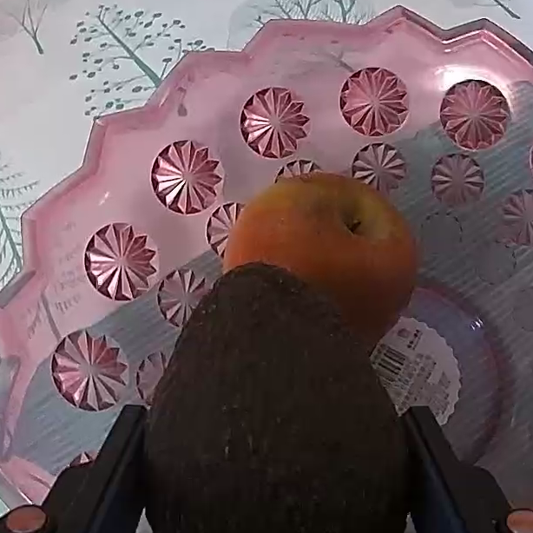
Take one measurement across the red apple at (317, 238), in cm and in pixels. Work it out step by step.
Actual span ~ 6.4 cm
Endpoints: (249, 203), (413, 287)
Span in pixels = sqrt((413 - 249)**2 + (287 - 203)**2) = 184 px
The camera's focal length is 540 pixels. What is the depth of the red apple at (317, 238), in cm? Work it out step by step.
Depth = focal length * actual span / span in pixels = 540 * 6.4 / 184 = 18.8 cm
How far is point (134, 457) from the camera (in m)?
0.10
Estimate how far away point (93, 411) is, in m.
0.18
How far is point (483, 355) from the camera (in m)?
0.21
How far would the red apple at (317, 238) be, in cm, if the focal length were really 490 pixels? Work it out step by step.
Depth = focal length * actual span / span in pixels = 490 * 6.4 / 184 = 17.0 cm
